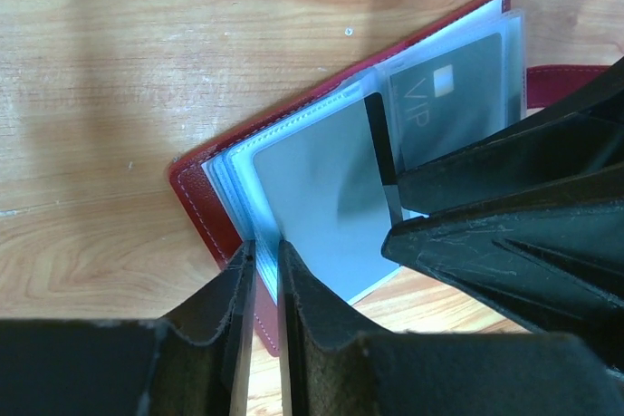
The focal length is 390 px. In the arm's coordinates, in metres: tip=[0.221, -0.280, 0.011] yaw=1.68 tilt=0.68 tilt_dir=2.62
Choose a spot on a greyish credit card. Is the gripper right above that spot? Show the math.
Greyish credit card: pixel (446, 91)
Where the gripper would land: (257, 241)
Gap right in the picture ≈ 0.077 m
Gap up in the picture ≈ 0.057 m
Picture right, in the arm's axes = (cos(yaw), sin(yaw)) = (cos(1.68), sin(1.68)) = (-0.109, 0.994)
Picture up, in the arm's axes = (-sin(yaw), cos(yaw)) = (-0.994, -0.109)
Move = gap right × picture right + gap up × picture up = 0.077 × (-0.109, 0.994) + 0.057 × (-0.994, -0.109) = (-0.065, 0.070) m
Target = tip + move = (0.221, -0.280) + (-0.065, 0.070) = (0.156, -0.210) m
Distance to move = √((-0.065)² + 0.070²) = 0.096 m
Lined up (within 0.02 m)? 0.096 ≥ 0.02, so no
